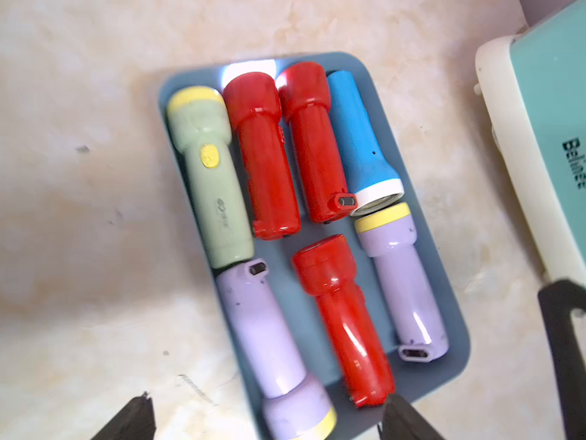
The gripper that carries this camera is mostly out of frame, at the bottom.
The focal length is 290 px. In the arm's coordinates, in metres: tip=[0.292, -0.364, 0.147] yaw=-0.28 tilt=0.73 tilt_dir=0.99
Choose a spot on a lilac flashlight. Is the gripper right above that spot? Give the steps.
Lilac flashlight: at (301, 417)
Going straight down, the gripper lands at: (215, 361)
Gap right in the picture ≈ 0.050 m
Gap up in the picture ≈ -0.028 m
Picture right, in the arm's axes = (cos(yaw), sin(yaw)) = (cos(-0.28), sin(-0.28)) = (0.961, -0.276)
Picture up, in the arm's axes = (-sin(yaw), cos(yaw)) = (0.276, 0.961)
Move = gap right · picture right + gap up · picture up = 0.050 · (0.961, -0.276) + (-0.028) · (0.276, 0.961) = (0.040, -0.041) m
Goal = tip + move = (0.292, -0.364) + (0.040, -0.041) = (0.332, -0.405) m
Distance to move = √(0.040² + (-0.041)²) = 0.057 m
Lined up (within 0.02 m)? 0.057 ≥ 0.02, so no
